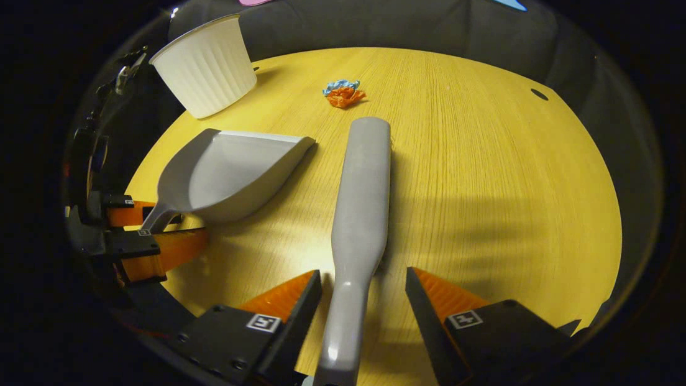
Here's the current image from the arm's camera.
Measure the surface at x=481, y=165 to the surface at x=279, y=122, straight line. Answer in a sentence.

Measured in 3D, the distance from the surface at x=481, y=165 to the surface at x=279, y=122 is 11.2 inches.

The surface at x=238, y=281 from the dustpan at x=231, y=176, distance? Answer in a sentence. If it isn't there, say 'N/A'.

Taking depth into account, the surface at x=238, y=281 and the dustpan at x=231, y=176 are 5.8 inches apart.

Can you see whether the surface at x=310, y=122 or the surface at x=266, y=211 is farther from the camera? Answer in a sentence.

Of the surface at x=310, y=122 and the surface at x=266, y=211, the one with the larger depth is the surface at x=310, y=122.

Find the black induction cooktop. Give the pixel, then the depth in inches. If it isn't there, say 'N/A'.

N/A

